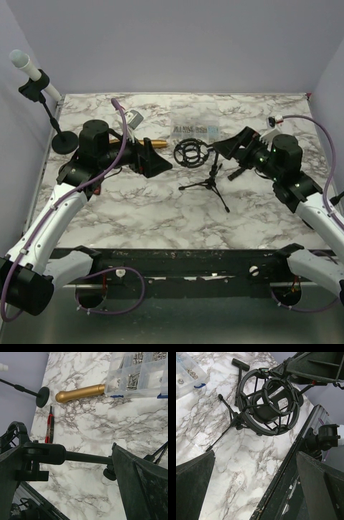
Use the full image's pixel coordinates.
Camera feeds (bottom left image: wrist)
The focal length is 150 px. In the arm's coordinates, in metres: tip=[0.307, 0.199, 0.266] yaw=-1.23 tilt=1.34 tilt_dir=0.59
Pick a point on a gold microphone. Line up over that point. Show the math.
Gold microphone: pixel (80, 393)
Spot straight below the gripper: (67, 448)
Gap right in the image ≈ -0.186 m (measured parallel to the ground, though from here the point appears right of the landing spot)
Gap up in the image ≈ 0.259 m
Image right, in the arm's axes = (cos(yaw), sin(yaw)) = (cos(-1.23), sin(-1.23)) = (0.334, -0.942)
Image up, in the arm's axes = (-sin(yaw), cos(yaw)) = (0.942, 0.334)
Move = gap right × image right + gap up × image up = -0.186 × (0.334, -0.942) + 0.259 × (0.942, 0.334) = (0.182, 0.262) m
Goal = tip + move = (0.307, 0.199) + (0.182, 0.262) = (0.489, 0.461) m
Length of the move = √(0.182² + 0.262²) = 0.319 m
Lined up before the move (within 0.02 m)? 0.319 ≥ 0.02, so no
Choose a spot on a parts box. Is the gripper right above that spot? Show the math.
Parts box: pixel (149, 370)
Spot straight below the gripper: (67, 448)
Gap right in the image ≈ 0.029 m
Gap up in the image ≈ 0.223 m
Image right, in the arm's axes = (cos(yaw), sin(yaw)) = (cos(-1.23), sin(-1.23)) = (0.334, -0.942)
Image up, in the arm's axes = (-sin(yaw), cos(yaw)) = (0.942, 0.334)
Move = gap right × image right + gap up × image up = 0.029 × (0.334, -0.942) + 0.223 × (0.942, 0.334) = (0.220, 0.047) m
Goal = tip + move = (0.307, 0.199) + (0.220, 0.047) = (0.527, 0.246) m
Length of the move = √(0.220² + 0.047²) = 0.225 m
Lined up (within 0.02 m)? 0.225 ≥ 0.02, so no
